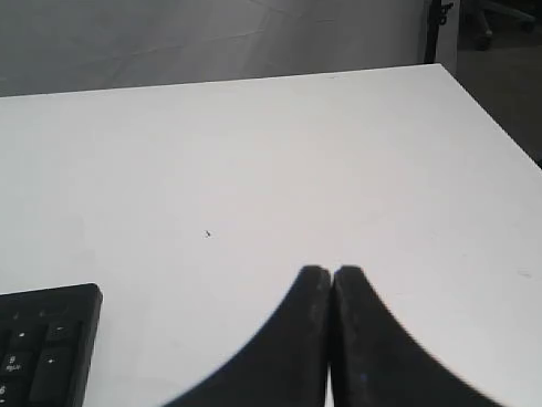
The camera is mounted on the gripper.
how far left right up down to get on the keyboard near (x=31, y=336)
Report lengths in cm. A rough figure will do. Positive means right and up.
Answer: (-16, -11)
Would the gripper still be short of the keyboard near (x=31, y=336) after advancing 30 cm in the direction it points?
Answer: no
